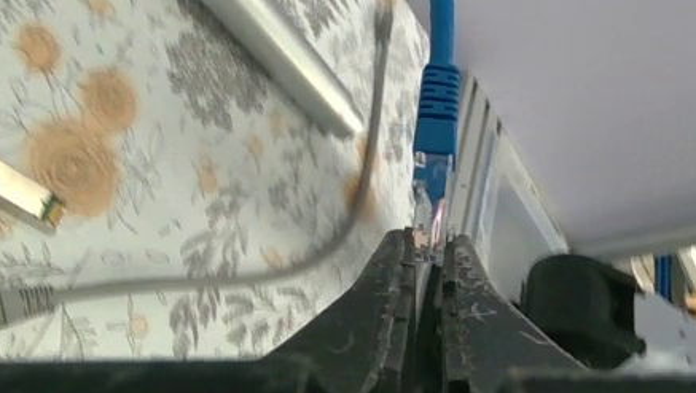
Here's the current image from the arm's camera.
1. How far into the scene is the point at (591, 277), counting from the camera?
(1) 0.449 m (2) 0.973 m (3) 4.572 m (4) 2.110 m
(1) 0.449 m
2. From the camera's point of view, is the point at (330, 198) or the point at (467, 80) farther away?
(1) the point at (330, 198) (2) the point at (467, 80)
(2) the point at (467, 80)
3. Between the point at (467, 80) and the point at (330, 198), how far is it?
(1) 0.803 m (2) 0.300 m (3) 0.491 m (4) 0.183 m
(2) 0.300 m
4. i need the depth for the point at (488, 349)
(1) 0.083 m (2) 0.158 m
(1) 0.083 m
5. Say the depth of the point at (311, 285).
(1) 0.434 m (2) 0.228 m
(1) 0.434 m
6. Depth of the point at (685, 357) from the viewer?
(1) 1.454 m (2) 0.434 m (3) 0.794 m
(2) 0.434 m
